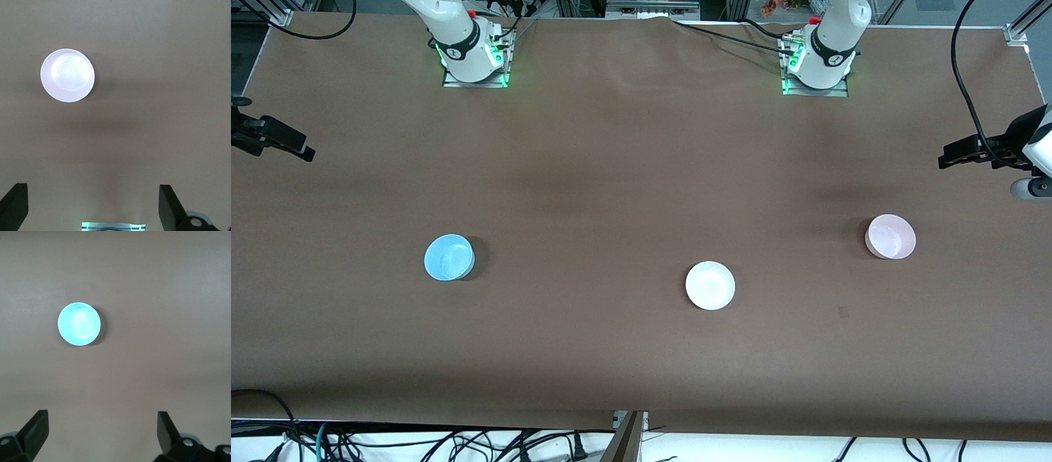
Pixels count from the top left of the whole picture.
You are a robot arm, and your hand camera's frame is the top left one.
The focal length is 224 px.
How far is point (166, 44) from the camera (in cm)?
51.9
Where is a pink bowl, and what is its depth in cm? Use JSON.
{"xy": [67, 75], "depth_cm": 53.3}
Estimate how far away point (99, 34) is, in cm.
51.0
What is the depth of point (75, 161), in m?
0.612
